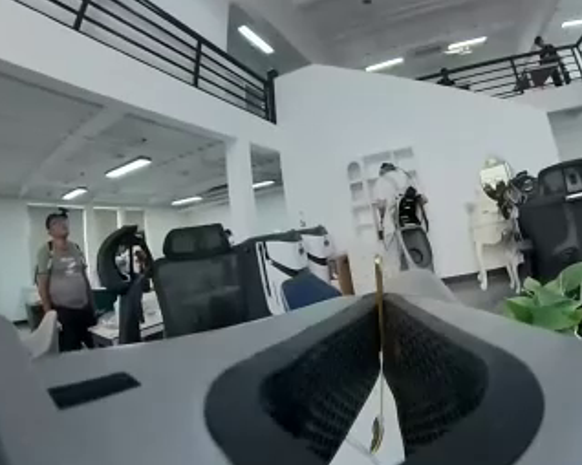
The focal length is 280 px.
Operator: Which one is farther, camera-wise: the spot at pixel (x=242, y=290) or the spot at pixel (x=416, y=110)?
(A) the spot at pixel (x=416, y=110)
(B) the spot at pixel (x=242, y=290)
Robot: A
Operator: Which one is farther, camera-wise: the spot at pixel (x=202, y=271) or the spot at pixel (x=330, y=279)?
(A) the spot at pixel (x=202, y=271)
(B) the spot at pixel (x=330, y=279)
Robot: B
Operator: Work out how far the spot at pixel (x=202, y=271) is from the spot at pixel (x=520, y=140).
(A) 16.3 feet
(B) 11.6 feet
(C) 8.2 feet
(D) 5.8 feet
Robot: B
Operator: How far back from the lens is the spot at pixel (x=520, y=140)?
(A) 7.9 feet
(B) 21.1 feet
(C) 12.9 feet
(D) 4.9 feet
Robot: A
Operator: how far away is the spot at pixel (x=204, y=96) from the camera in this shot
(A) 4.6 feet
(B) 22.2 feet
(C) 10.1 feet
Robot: C
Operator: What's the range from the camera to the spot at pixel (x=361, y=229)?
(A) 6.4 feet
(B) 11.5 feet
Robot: B
